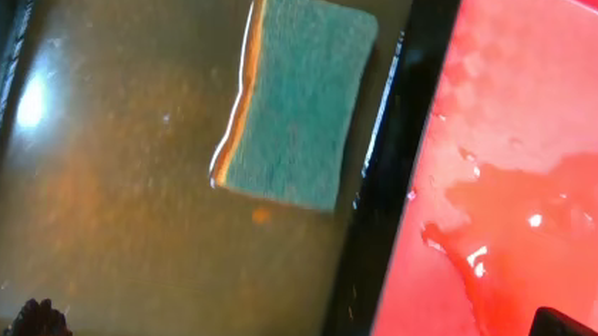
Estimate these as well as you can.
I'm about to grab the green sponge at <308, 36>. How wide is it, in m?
0.051 metres
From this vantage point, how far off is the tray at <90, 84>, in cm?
20.5 centimetres
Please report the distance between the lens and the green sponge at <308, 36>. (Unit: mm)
198 millimetres
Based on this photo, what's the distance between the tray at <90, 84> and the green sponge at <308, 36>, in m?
0.099 metres
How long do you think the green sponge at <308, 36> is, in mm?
88 millimetres
